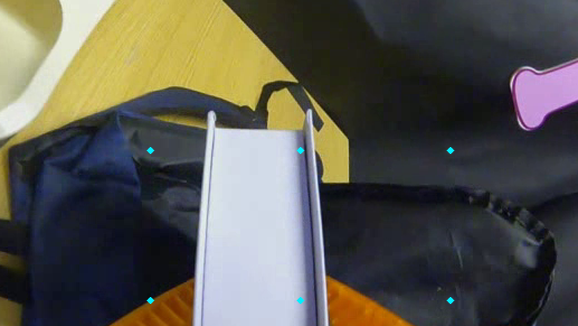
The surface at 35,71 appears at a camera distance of 0.114 m.
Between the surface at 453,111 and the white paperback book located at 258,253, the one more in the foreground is the white paperback book located at 258,253.
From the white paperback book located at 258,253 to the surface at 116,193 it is 0.182 m.
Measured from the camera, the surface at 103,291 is 0.223 m away.
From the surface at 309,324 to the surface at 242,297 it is 0.023 m.
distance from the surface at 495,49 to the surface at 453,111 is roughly 0.167 m
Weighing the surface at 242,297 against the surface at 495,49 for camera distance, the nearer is the surface at 242,297.
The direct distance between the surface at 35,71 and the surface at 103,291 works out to 0.191 m.
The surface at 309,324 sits 0.099 m from the camera.
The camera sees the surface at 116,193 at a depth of 0.246 m.
